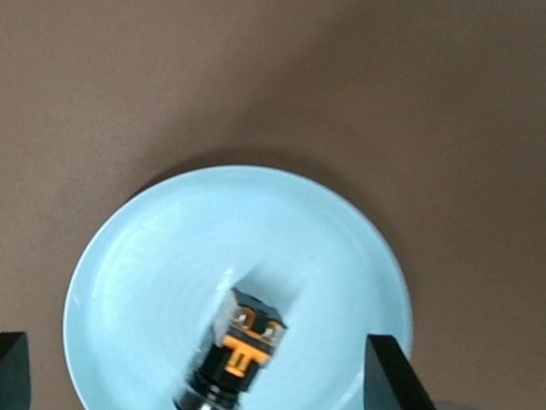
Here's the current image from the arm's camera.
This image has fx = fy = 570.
Lining my fingers up with the blue plate located at (156, 277) takes a sideways move of 3.2 cm to the left.
Counting only the direction the gripper points, the blue plate located at (156, 277) is ahead of the jaw tips by 14.1 cm.
The horizontal offset in the image from the tool tip to the orange switch located at (238, 359) is 1.3 cm to the right.
For the fingertips to be even with the orange switch located at (238, 359), the arm must advance 10.7 cm.
